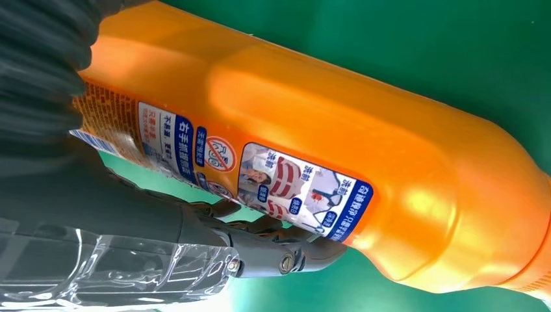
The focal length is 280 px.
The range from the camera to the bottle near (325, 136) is 10.6 centimetres.
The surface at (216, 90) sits 11.3 centimetres from the camera.
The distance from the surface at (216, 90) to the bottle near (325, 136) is 4.8 centimetres.
